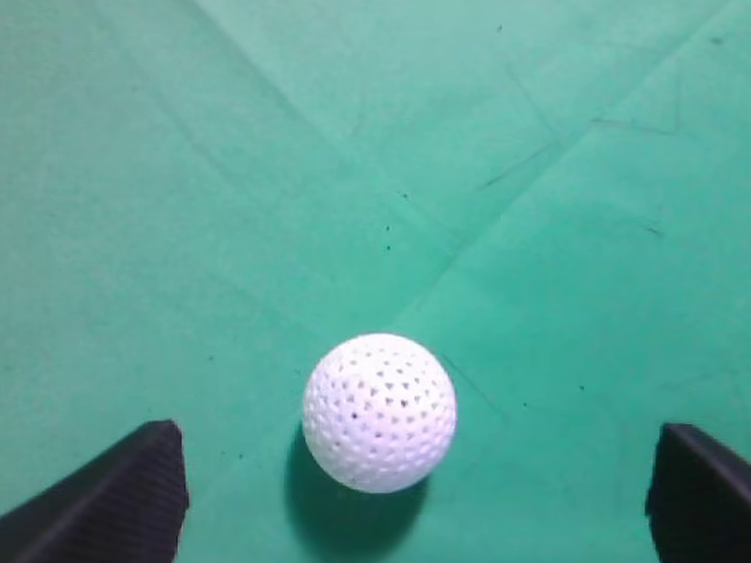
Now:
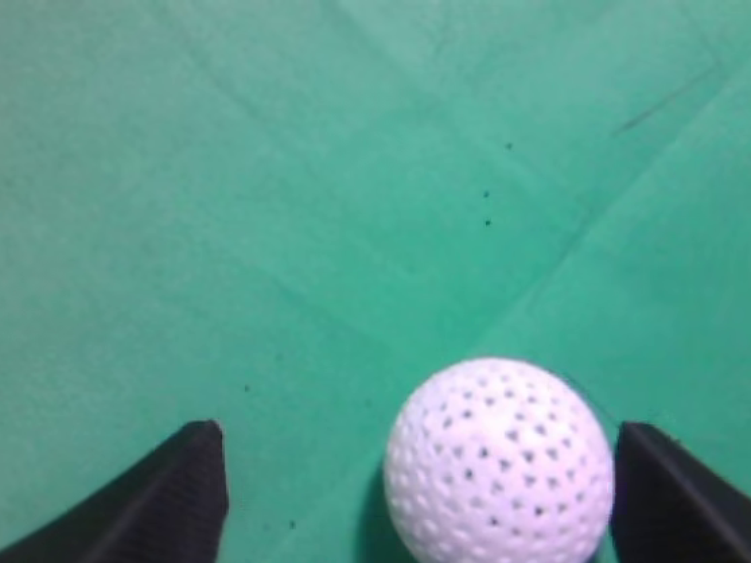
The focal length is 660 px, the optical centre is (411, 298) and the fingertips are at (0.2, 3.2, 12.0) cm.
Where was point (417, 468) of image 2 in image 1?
[320, 398]
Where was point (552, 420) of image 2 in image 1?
[409, 366]
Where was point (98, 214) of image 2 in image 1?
[110, 237]
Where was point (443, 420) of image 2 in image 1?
[338, 368]
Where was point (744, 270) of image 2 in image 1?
[575, 285]
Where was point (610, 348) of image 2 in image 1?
[477, 337]
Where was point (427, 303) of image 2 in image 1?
[343, 303]
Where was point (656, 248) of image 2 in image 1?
[510, 268]
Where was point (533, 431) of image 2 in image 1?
[395, 372]
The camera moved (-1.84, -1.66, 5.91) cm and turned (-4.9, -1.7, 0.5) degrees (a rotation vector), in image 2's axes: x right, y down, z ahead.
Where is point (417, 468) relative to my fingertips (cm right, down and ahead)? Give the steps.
In image 1: (320, 398)
Lens distortion: small
Without the rotation = (320, 398) rotated by (4.9, 1.7, -0.5) degrees = (341, 341)
Shift in y = 341 − 468 = -127 px
Pixels from centre = 341 − 298 = 43 px
Depth = (focal length × move down − pixels from centre × move ahead) ÷ shift = (660 × (-1.66) − 43 × 5.91) ÷ (-127) = (-1095.6 − 254.13) ÷ (-127) = -1349.73 ÷ (-127) = 10.6 cm
Right of the camera = (x − centre x) × depth ÷ focal length = (417 − 411) × 10.6 ÷ 660 = 0.1 cm
Down from the camera = (y − centre y) × depth ÷ focal length = (468 − 298) × 10.6 ÷ 660 = 2.7 cm
Offset = (right, down, depth) − fingertips = (0.1, 2.7, 10.6) − (0.2, 3.2, 12.0) = (-0.1, -0.5, -1.4) cm
Would the fingertips close on that exact spot? yes
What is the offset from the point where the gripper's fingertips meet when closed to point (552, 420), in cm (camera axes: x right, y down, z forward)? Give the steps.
In image 1: (409, 366)
Lens distortion: small
Without the rotation = (409, 366) rotated by (4.9, 1.7, -0.5) degrees = (429, 309)
Shift in x = 429 − 552 = -123 px
Pixels from centre = 429 − 411 = 18 px
Depth = (focal length × move right − pixels from centre × move ahead) ÷ shift = (660 × (-1.84) − 18 × 5.91) ÷ (-123) = (-1214.4 − 106.38) ÷ (-123) = -1320.78 ÷ (-123) = 10.7 cm
Right of the camera = (x − centre x) × depth ÷ focal length = (552 − 411) × 10.7 ÷ 660 = 2.3 cm
Down from the camera = (y − centre y) × depth ÷ focal length = (420 − 298) × 10.7 ÷ 660 = 2.0 cm
Offset = (right, down, depth) − fingertips = (2.3, 2.0, 10.7) − (0.2, 3.2, 12.0) = (2.1, -1.2, -1.3) cm
Would the fingertips close on that exact spot? maybe
